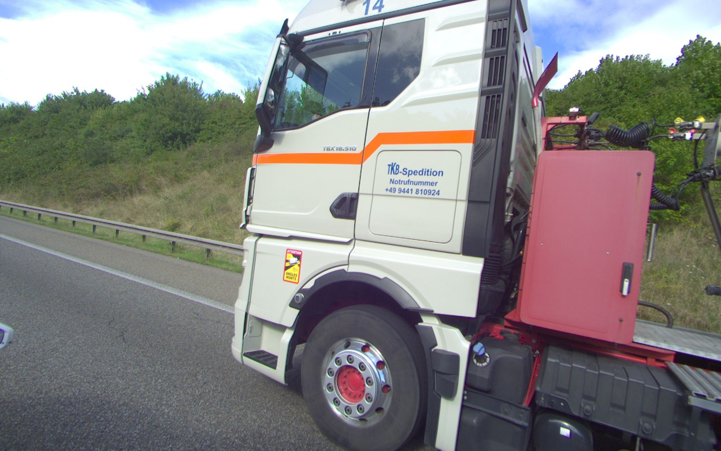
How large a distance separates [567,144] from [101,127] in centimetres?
5593

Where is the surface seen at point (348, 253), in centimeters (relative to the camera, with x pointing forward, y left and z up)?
(266, 10, -13)

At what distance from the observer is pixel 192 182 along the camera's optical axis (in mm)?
25406

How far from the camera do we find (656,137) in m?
2.50

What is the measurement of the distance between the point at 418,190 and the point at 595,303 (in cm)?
122

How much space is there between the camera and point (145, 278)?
7.96 metres

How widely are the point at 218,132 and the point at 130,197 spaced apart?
39.4 ft

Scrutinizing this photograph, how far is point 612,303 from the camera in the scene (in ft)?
6.93

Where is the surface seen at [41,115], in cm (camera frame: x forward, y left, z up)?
(5544, 4794, 1726)

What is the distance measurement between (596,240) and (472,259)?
2.36ft

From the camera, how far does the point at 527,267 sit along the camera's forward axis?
2.55m

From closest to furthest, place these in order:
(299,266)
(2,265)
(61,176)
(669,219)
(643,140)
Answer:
(669,219)
(643,140)
(299,266)
(2,265)
(61,176)

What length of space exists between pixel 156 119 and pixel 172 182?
503 inches

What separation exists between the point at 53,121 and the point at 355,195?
6684 centimetres

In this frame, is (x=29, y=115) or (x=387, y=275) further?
(x=29, y=115)

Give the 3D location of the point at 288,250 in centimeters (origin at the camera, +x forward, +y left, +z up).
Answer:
(295, 59, -12)

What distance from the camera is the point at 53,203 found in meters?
26.0

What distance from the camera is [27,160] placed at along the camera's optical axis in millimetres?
36624

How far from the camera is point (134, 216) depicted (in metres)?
21.3

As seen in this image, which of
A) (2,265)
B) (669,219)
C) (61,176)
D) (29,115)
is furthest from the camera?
(29,115)

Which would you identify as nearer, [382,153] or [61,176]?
[382,153]

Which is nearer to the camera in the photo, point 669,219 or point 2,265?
point 669,219

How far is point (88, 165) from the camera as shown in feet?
105
